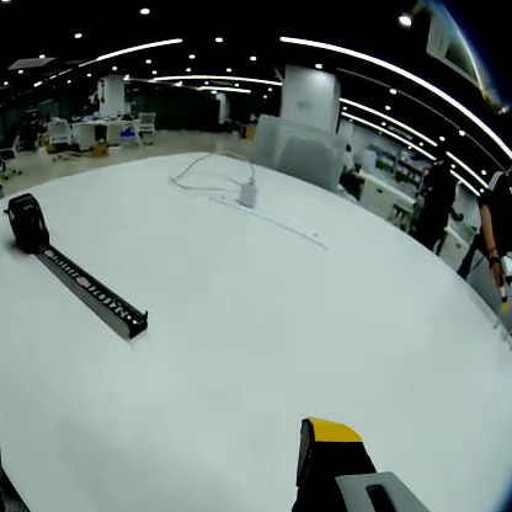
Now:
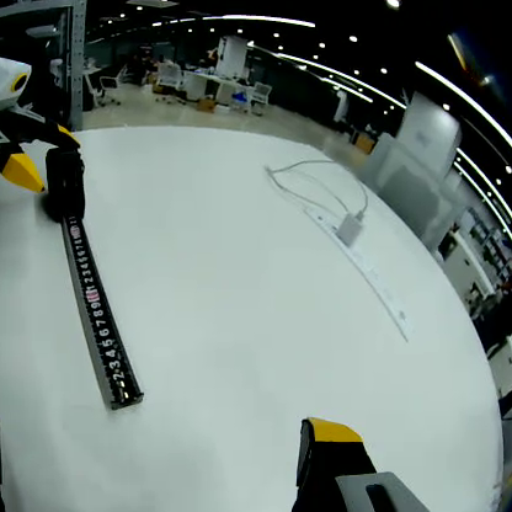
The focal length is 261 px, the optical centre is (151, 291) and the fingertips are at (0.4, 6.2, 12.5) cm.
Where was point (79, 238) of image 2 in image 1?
[54, 255]
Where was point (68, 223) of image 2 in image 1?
[40, 250]
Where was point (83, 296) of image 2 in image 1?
[75, 284]
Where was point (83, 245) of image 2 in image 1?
[59, 258]
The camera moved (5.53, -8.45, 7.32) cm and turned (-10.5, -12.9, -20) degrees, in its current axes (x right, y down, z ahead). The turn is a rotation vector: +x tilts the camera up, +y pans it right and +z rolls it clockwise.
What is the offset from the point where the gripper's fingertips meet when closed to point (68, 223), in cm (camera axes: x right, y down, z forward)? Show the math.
Same point in image 1: (40, 250)
Lens distortion: small
Without the rotation = (40, 250) rotated by (10.5, 12.9, 20) degrees = (127, 178)
Disparity in x = 127 - 68 = 59 px
Pixels from centre = 127 - 151 = -24 px
Depth = (focal length * move right - pixels from centre * move ahead) / disparity = (261 * 5.53 - (-24) * 7.32) / 59 = (1443.33 - (-175.68)) / 59 = 1619.01 / 59 = 27.4 cm
Right of the camera: about -9.3 cm
Down from the camera: about -7.7 cm
Offset = (right, down, depth) - fingertips = (-9.3, -7.7, 27.4) - (0.4, 6.2, 12.5) = (-9.7, -13.9, 14.9) cm
If I closed now, would that point be between the fingertips? no
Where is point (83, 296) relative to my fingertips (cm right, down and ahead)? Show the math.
Same point in image 1: (75, 284)
Lens distortion: small
Without the rotation = (75, 284) rotated by (10.5, 12.9, 20) degrees = (149, 222)
Disparity in y = 222 - 296 = -74 px
Pixels from centre = 222 - 291 = -69 px
Depth = (focal length * move down - pixels from centre * move ahead) / disparity = (261 * (-8.45) - (-69) * 7.32) / (-74) = (-2205.45 - (-505.08)) / (-74) = -1700.37 / (-74) = 23.0 cm
Right of the camera = (x - centre x) * depth / focal length = (83 - 151) * 23.0 / 261 = -6.0 cm
Down from the camera = (y - centre y) * depth / focal length = (296 - 291) * 23.0 / 261 = 0.4 cm
Offset = (right, down, depth) - fingertips = (-6.0, 0.4, 23.0) - (0.4, 6.2, 12.5) = (-6.4, -5.8, 10.5) cm
If I closed now, would that point be between the fingertips? no
